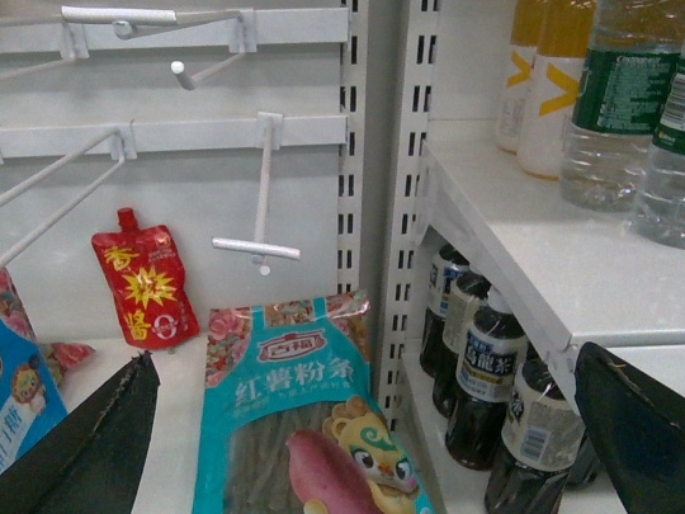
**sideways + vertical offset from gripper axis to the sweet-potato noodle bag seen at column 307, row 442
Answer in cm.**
1.4 centimetres to the left; 28.3 centimetres down

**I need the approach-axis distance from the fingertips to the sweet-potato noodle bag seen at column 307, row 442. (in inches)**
8.7 inches

